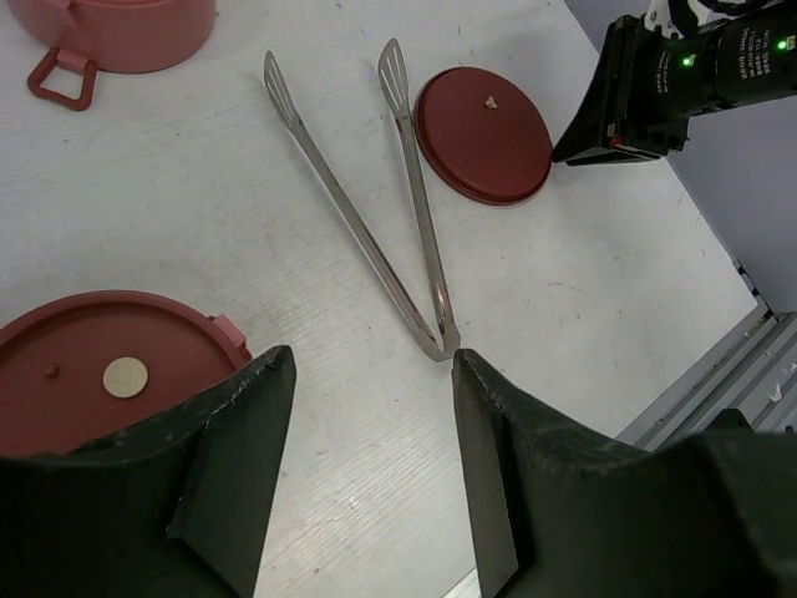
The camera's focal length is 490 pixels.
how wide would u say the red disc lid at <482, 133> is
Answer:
Something like 13.9 cm.
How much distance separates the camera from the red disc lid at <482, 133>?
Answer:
44.7 cm.
